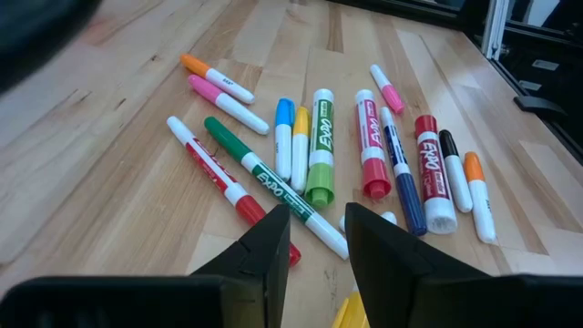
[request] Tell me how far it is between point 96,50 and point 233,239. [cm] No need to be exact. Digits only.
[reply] 24
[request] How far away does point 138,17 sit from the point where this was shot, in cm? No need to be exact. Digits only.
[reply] 34
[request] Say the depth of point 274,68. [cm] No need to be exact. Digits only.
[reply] 31
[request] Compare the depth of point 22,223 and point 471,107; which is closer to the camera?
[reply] point 22,223
